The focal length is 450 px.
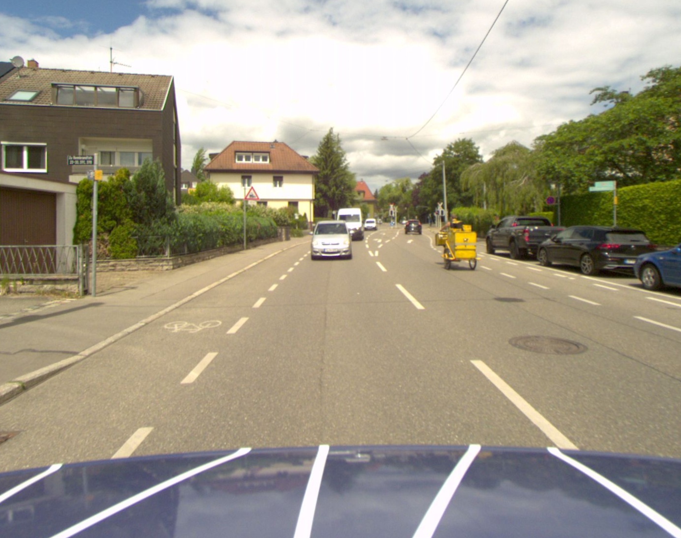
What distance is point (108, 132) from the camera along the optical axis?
20.2m

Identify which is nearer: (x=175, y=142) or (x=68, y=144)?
(x=68, y=144)

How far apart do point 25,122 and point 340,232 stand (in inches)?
603

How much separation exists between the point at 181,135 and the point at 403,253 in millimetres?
18219

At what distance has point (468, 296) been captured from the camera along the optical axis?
32.8ft

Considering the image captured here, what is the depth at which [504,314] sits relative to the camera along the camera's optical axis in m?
8.37

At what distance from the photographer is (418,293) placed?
10.5 metres

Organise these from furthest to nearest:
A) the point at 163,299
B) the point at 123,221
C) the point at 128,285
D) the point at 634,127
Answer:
the point at 634,127
the point at 123,221
the point at 128,285
the point at 163,299

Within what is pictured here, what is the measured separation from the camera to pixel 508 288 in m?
11.6

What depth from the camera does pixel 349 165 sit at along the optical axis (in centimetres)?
7845

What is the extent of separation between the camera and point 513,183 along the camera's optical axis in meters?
29.3

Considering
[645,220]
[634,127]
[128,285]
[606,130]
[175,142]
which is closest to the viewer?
[128,285]

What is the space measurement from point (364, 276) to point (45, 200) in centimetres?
918

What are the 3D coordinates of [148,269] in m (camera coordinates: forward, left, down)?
(13.55, 5.94, 0.00)

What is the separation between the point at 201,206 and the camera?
38131 mm

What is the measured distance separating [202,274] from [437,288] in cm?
721

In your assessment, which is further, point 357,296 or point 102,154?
point 102,154

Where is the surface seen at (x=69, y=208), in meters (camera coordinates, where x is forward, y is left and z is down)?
(12.31, 7.78, -1.75)

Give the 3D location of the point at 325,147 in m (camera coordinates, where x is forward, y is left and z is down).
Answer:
(72.86, 2.86, -20.35)

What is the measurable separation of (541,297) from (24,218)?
41.2 feet

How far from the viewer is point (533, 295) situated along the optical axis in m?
10.4

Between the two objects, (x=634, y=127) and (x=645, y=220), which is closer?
(x=645, y=220)

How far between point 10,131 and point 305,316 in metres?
19.6
